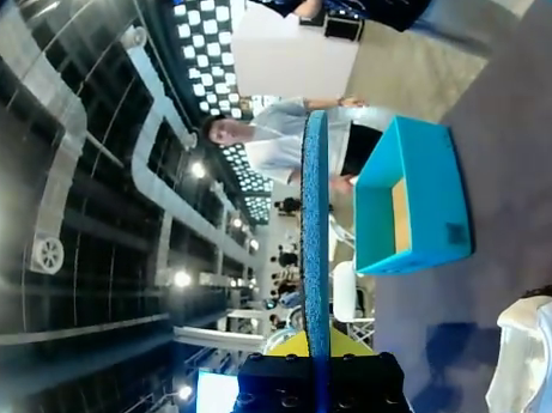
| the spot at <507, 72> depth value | 249 mm |
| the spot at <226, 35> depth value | 4684 mm |
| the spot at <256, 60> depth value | 5040 mm |
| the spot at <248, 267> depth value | 7356 mm |
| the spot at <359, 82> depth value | 4258 mm |
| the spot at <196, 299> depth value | 6817 mm |
